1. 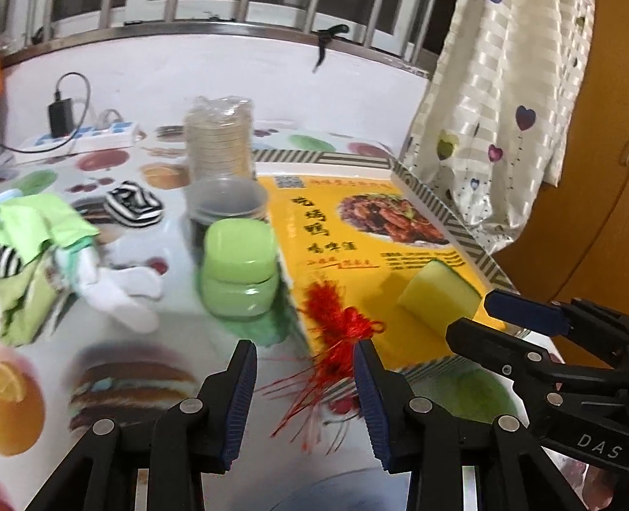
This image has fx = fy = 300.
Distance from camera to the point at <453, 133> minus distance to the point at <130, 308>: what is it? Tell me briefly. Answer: 44.9cm behind.
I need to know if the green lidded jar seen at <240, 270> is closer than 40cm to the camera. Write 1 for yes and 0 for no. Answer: 1
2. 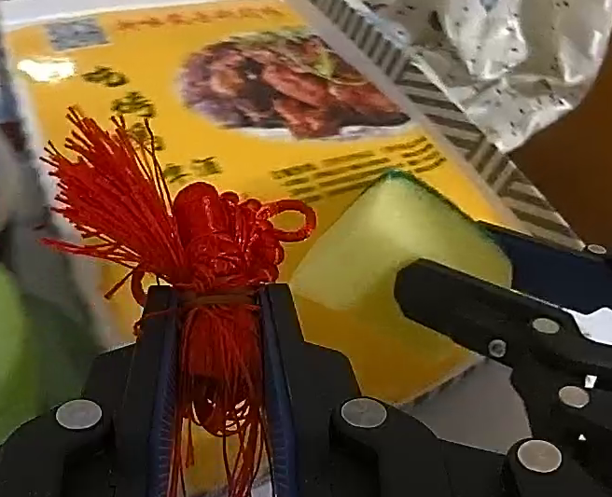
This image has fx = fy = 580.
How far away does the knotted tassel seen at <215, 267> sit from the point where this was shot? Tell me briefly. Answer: That's 11.9cm.
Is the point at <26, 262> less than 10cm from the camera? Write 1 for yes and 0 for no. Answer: 0
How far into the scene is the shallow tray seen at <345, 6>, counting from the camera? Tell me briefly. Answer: That's 37.4cm.
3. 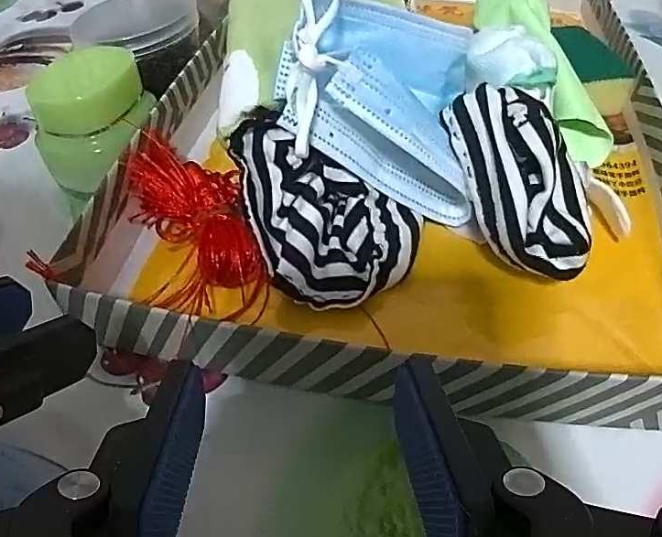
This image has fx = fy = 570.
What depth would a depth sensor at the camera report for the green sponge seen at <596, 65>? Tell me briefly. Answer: The camera is 25.6cm from the green sponge seen at <596, 65>.
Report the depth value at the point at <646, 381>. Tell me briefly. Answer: Somewhere near 14.0cm.
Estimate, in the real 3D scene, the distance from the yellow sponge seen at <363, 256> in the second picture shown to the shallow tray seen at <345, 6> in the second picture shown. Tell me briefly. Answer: Roughly 26.8cm in a straight line.
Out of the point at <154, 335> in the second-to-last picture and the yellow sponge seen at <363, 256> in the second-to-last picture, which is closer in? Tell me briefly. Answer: It's the point at <154, 335> in the second-to-last picture.
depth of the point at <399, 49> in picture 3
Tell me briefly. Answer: Depth: 20.1cm.
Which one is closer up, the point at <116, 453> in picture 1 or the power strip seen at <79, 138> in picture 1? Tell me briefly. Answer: the point at <116, 453> in picture 1
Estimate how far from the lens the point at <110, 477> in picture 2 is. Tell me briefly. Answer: Approximately 7.1cm.
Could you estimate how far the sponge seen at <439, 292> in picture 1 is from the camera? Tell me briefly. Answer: Its depth is about 21.6cm.
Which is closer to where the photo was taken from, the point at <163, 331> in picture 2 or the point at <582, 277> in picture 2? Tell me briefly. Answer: the point at <163, 331> in picture 2
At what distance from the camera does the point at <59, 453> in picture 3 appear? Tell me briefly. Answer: That's 16.9cm.
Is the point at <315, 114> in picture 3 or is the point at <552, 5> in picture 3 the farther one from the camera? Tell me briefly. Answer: the point at <552, 5> in picture 3
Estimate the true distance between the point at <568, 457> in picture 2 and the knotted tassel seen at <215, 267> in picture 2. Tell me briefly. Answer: 7.8cm or so.
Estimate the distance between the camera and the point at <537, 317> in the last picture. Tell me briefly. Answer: Somewhere near 19.5cm.
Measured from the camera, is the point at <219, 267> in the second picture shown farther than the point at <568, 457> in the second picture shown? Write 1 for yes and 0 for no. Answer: 1
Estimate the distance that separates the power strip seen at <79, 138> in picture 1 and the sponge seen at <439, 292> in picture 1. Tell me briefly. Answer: Straight line: 56.5cm.
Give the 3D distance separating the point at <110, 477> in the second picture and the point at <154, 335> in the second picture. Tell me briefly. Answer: Around 3.2cm, point to point.
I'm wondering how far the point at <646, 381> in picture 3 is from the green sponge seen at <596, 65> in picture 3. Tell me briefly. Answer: Around 18.5cm.
